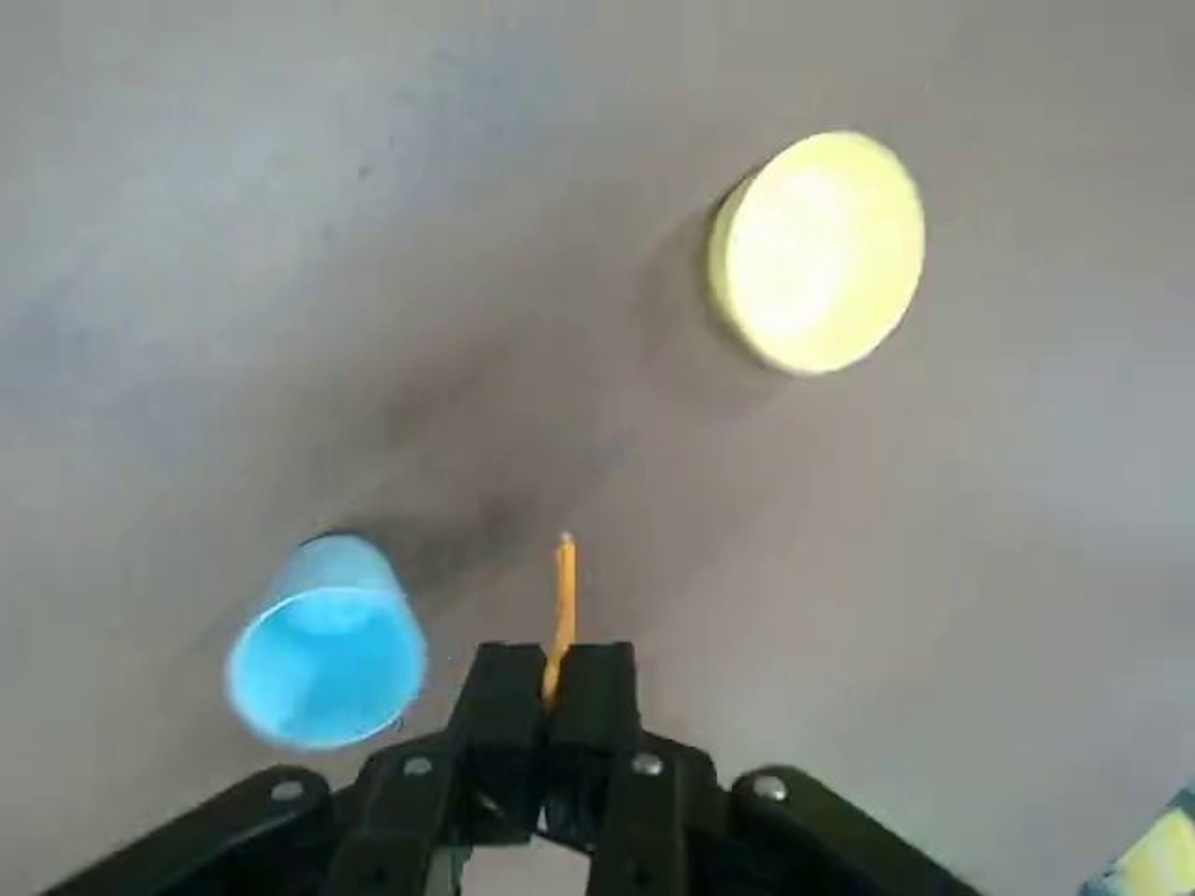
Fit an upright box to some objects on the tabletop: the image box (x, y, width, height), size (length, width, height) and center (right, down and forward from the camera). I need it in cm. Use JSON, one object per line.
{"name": "blue cup", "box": [226, 534, 200, 216], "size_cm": [7.6, 7.2, 7.9], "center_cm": [-12.7, 8.5, 34.2]}
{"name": "yellow cup", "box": [710, 133, 214, 240], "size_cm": [12.1, 11.5, 4.6], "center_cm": [11.2, -10.2, 39.3]}

